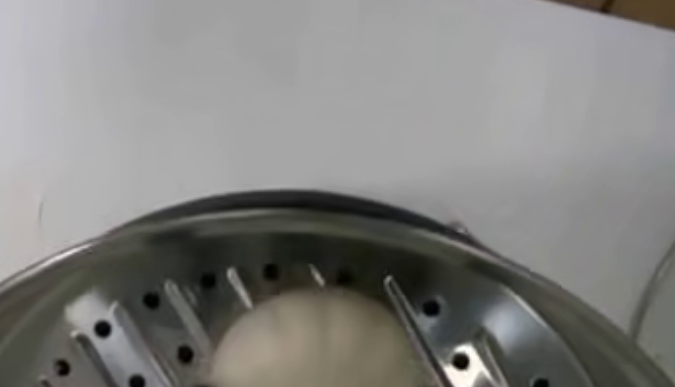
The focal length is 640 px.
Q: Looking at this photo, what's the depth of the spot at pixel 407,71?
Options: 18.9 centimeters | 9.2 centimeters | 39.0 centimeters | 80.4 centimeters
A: 39.0 centimeters
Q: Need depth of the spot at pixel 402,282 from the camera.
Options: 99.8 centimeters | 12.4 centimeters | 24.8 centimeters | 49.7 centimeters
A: 24.8 centimeters
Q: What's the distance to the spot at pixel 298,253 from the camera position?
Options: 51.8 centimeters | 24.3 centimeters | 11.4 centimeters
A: 24.3 centimeters
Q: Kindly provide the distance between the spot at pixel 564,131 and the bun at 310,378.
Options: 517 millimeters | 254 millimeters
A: 254 millimeters
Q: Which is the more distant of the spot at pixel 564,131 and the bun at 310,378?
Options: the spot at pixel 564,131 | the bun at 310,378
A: the spot at pixel 564,131
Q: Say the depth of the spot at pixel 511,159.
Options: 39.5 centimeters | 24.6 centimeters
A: 39.5 centimeters
